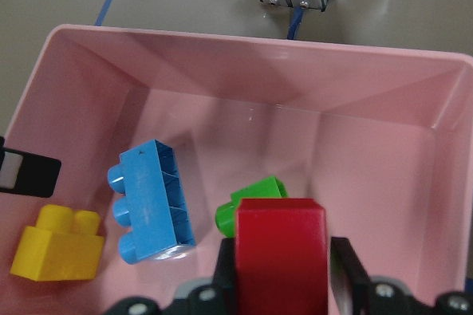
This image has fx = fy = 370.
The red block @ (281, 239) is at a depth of 0.12 m.
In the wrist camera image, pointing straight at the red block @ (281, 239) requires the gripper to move up.
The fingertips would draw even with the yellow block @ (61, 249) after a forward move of 0.13 m.
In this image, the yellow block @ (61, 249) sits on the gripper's left.
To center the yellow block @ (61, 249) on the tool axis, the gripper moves 0.17 m to the left and 0.06 m down.
